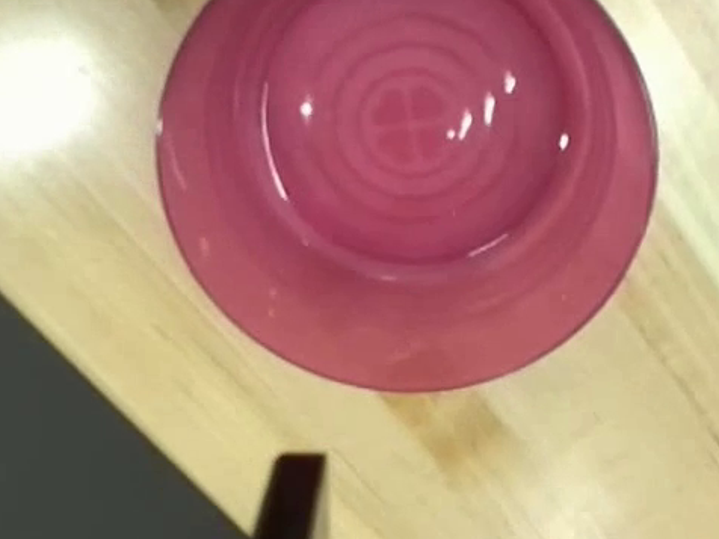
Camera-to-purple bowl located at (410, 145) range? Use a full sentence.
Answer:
The purple bowl located at (410, 145) lies at roughly 30.0 cm from the camera.
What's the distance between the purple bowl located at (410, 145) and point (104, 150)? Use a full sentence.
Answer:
The real-world distance between the purple bowl located at (410, 145) and point (104, 150) is approximately 8.5 cm.
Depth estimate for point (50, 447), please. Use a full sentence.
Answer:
The estimated depth of point (50, 447) from the camera is 36.1 cm.
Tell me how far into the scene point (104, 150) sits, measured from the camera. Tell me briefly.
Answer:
The image puts point (104, 150) at a depth of 31.5 cm.
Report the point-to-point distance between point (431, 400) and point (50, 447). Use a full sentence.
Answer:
The real-world distance between point (431, 400) and point (50, 447) is approximately 12.5 cm.
